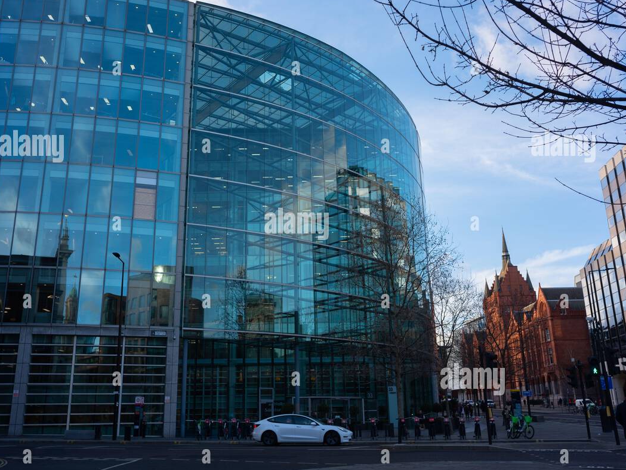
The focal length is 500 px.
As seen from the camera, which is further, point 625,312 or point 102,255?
point 625,312

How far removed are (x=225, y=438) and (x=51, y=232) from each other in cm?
1684

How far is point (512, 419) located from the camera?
27173 millimetres

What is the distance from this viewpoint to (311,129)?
133 feet

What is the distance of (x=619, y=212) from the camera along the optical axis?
6737 cm

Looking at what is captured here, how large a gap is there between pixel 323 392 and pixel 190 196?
18166 mm

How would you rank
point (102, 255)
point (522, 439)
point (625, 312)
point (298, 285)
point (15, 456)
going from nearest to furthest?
point (15, 456), point (522, 439), point (102, 255), point (298, 285), point (625, 312)

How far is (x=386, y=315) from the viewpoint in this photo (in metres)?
34.1

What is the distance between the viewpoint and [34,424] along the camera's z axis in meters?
28.0

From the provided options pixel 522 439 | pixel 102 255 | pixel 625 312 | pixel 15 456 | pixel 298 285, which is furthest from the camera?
pixel 625 312

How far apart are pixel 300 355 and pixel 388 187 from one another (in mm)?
16864

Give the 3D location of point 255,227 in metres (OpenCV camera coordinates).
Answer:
(-4.08, -0.50, 35.67)

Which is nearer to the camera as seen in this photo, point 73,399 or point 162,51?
point 73,399

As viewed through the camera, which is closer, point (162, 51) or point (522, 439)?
point (522, 439)

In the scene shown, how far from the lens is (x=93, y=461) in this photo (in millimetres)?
14488

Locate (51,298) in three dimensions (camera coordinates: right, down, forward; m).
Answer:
(-15.78, 3.85, 29.76)

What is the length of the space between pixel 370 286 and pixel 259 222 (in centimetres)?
1069

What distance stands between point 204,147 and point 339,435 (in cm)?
2155

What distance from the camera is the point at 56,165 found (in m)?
31.6

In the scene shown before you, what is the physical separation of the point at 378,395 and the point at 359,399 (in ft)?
9.46

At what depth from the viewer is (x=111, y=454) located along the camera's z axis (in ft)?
56.3

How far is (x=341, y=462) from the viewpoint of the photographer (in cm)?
1552

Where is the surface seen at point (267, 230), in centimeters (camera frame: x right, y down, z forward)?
(-327, -29, 3610)
